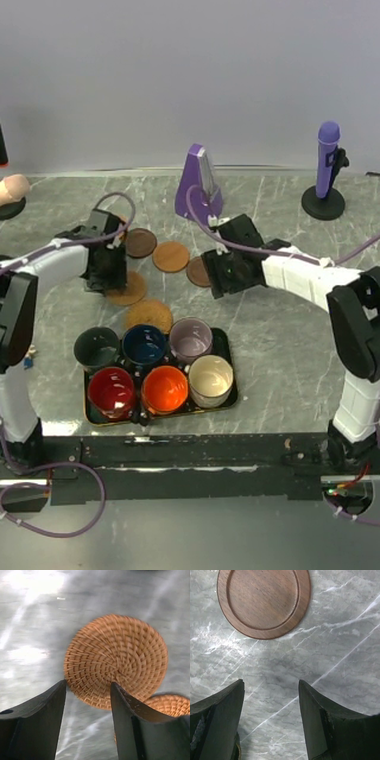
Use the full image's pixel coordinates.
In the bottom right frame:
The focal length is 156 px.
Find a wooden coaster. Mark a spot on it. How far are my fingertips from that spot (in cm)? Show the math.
Where the fingertips would meet: at (271, 683), depth ≈ 14.9 cm
Wooden coaster: at (263, 599), depth ≈ 14.9 cm
Forward = object depth − fingertip depth = 14.9 − 14.9 = 0.0 cm
Right of the fingertips ≈ -0.7 cm
Down from the fingertips ≈ -8.1 cm
Distance = √(forward² + right² + down²) = √(0.0² + (-0.7)² + (-8.1)²) = 8.1 cm
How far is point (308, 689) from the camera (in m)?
0.113
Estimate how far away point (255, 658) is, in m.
0.175
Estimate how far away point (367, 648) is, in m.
0.161
